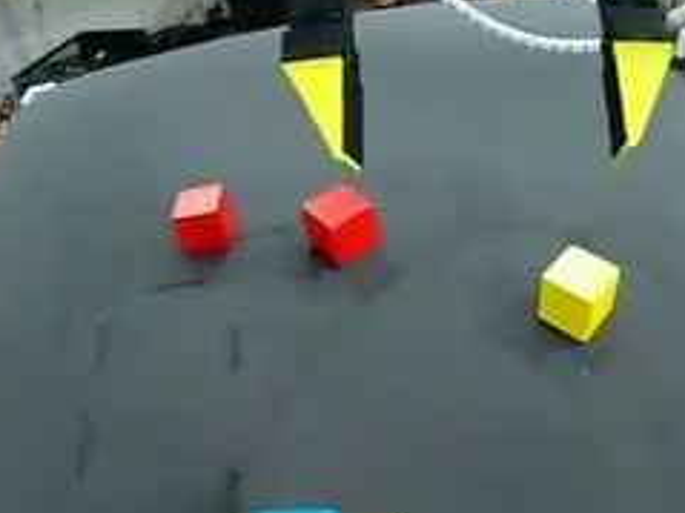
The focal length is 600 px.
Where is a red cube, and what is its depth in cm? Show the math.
Pixel: (342, 216)
Opposite edges: (329, 193), (357, 259)
Size in the image = sqrt((357 - 329)^2 + (259 - 193)^2) = 72 px
Real size ≈ 4.1 cm
Depth = focal length * real size / size in the image = 600 * 4.1 / 72 = 34.2 cm
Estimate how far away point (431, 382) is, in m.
0.289
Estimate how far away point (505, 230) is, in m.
0.346
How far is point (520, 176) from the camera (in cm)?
37.7
